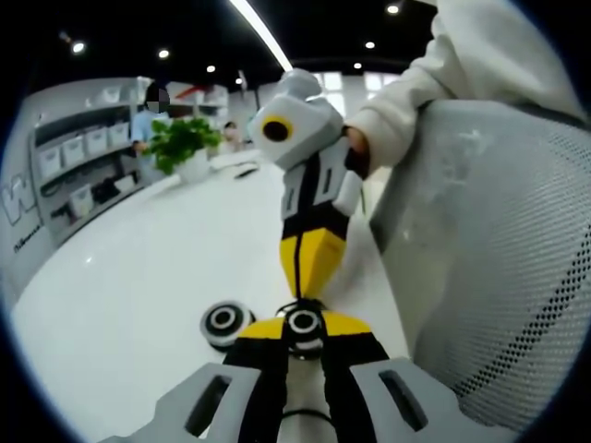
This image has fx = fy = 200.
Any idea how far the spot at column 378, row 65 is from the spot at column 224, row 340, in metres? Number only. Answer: 5.695
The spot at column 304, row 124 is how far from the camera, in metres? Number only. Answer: 0.150
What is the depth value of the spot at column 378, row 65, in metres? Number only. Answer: 3.451
